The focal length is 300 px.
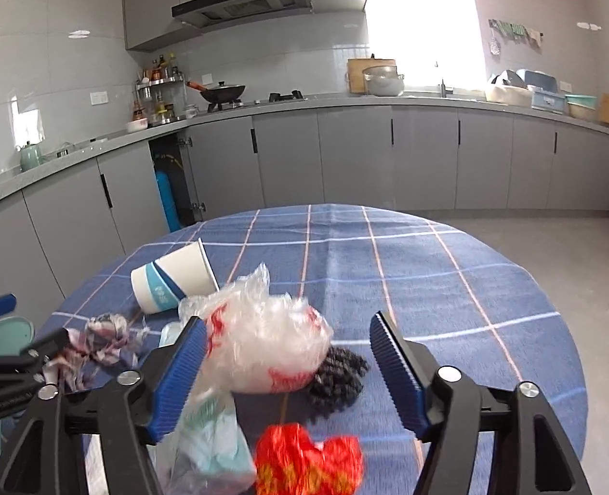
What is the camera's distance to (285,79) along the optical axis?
197.5cm

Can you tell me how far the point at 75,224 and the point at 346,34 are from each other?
2106 millimetres

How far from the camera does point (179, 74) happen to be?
1.934 metres

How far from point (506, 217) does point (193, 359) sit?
2.221 metres

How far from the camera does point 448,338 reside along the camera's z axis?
0.226 meters

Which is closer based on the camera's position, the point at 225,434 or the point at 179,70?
the point at 225,434

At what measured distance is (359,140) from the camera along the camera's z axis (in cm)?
163.2

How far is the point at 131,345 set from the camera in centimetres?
22.8

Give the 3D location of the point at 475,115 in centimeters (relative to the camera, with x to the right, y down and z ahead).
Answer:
(105.6, -79.0, 146.0)

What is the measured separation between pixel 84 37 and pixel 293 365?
2244 mm

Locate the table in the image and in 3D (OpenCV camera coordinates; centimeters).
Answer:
[458, 274], at (17.3, 3.0, 30.1)

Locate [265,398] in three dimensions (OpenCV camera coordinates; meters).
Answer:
(-0.027, 0.111, 0.197)

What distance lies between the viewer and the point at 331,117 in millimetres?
1582

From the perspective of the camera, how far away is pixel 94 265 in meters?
0.952

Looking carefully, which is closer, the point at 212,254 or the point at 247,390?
the point at 247,390

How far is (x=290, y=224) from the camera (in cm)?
46.1

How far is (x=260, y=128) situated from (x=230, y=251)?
1440 millimetres

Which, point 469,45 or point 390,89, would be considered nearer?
point 390,89
